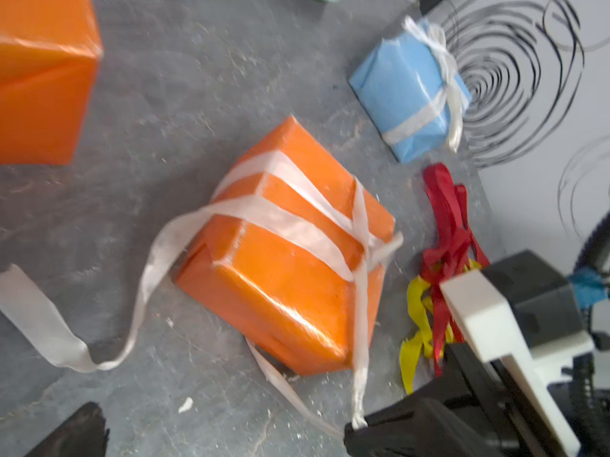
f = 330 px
From the camera's view, which side of the white ribbon at (31, 311) should you push, right or left, to slide it toward the red ribbon at (445, 260)?
=> left
To slide the red ribbon at (445, 260) to the horizontal centre of the photo, which way should it move, left or right?
=> left
With respect to the white ribbon at (31, 311), does a leftward slide of the gripper in the camera image move it away from it or toward it?
=> toward it
If a flash went off at the camera, which object would its light reach first, the red ribbon at (445, 260) or the white ribbon at (31, 311)?
=> the white ribbon
Would it be accurate to say the white ribbon at (31, 311) is farther from the camera than the red ribbon at (445, 260)?
=> no
